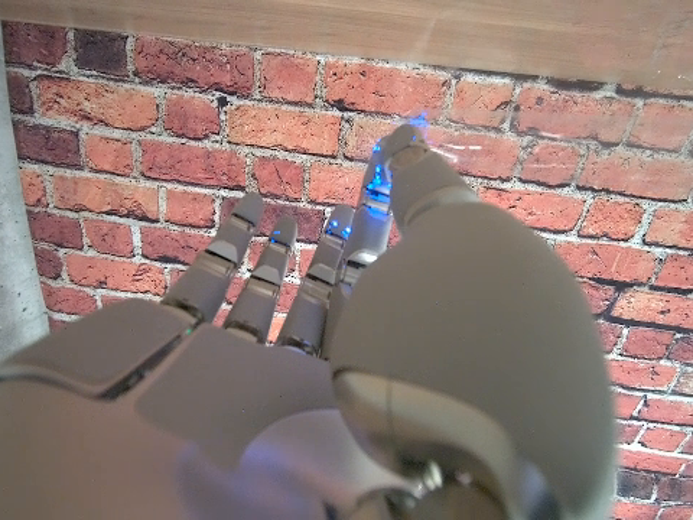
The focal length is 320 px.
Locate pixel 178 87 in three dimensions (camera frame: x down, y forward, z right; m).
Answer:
(-0.255, 0.501, -0.271)

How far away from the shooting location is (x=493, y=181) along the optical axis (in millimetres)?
556

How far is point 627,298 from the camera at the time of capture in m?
0.63

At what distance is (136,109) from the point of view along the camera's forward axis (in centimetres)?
50.9

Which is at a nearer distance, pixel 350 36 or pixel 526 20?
pixel 526 20

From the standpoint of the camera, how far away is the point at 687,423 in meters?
0.73

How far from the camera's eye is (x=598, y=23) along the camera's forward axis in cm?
32.3

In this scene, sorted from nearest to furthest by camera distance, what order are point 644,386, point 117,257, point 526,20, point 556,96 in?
point 526,20, point 556,96, point 117,257, point 644,386

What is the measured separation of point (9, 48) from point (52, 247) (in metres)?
0.31

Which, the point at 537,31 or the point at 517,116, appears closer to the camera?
the point at 537,31

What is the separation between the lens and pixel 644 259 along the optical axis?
23.91 inches

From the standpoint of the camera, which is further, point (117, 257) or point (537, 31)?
point (117, 257)

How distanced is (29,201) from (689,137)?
1.11 m

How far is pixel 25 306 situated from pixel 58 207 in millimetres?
222

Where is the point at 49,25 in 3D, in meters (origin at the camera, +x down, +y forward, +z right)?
(-0.331, 0.465, -0.454)

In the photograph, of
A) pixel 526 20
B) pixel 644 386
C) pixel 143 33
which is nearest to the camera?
pixel 526 20

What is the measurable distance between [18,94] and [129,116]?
18.5 centimetres

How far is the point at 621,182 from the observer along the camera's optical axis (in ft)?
1.86

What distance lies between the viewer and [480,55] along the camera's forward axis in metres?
0.44

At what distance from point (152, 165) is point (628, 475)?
1.18m

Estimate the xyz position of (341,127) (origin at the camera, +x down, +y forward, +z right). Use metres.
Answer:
(-0.195, 0.524, -0.010)

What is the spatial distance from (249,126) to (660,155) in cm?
65.7

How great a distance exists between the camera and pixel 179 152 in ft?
1.74
